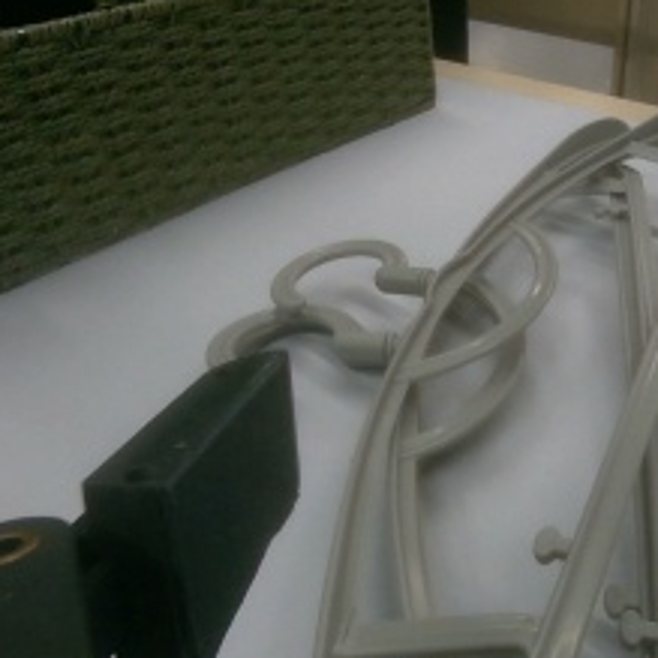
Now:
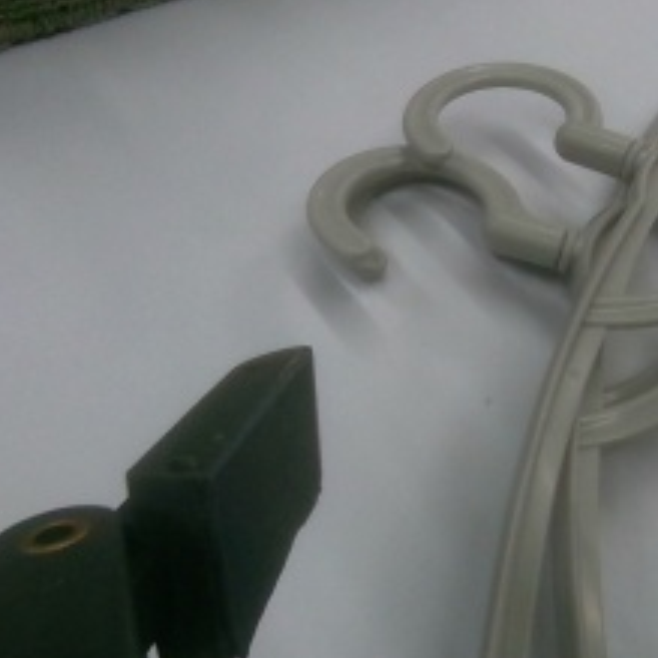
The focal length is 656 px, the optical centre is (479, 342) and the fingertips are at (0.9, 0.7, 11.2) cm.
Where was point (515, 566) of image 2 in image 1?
[349, 525]
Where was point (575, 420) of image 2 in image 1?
[394, 439]
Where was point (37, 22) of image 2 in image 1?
out of view
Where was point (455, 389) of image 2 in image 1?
[325, 455]
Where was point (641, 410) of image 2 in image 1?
[444, 430]
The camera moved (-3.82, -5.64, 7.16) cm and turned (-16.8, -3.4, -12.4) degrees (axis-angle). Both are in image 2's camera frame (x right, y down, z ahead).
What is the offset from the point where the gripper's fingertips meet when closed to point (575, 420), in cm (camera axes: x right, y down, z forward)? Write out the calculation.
In image 1: (394, 439)
Lens distortion: small
Without the rotation = (394, 439) rotated by (16.8, 3.4, 12.4) degrees = (435, 230)
Parallax in y = 230 - 420 = -190 px
Pixels from centre = 230 - 342 = -112 px
Depth = (focal length · move down - pixels from centre · move ahead) / parallax = (656 · (-5.64) - (-112) · 7.16) / (-190) = (-3699.84 - (-801.92)) / (-190) = -2897.92 / (-190) = 15.3 cm
Right of the camera = (x - centre x) · depth / focal length = (575 - 479) · 15.3 / 656 = 2.2 cm
Down from the camera = (y - centre y) · depth / focal length = (420 - 342) · 15.3 / 656 = 1.8 cm
Offset = (right, down, depth) - fingertips = (2.2, 1.8, 15.3) - (0.9, 0.7, 11.2) = (1.3, 1.1, 4.1) cm
Would closing now pinch that exact spot? no
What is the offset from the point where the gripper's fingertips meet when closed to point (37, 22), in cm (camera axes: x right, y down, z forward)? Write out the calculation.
In image 1: out of view, so can't triangulate
Depth ≈ 25.7 cm
Right of the camera ≈ -17.5 cm
Down from the camera ≈ -12.7 cm
Offset = (right, down, depth) - fingertips = (-17.5, -12.7, 25.7) - (0.9, 0.7, 11.2) = (-18.4, -13.4, 14.5) cm
Would closing now pinch that exact spot? no
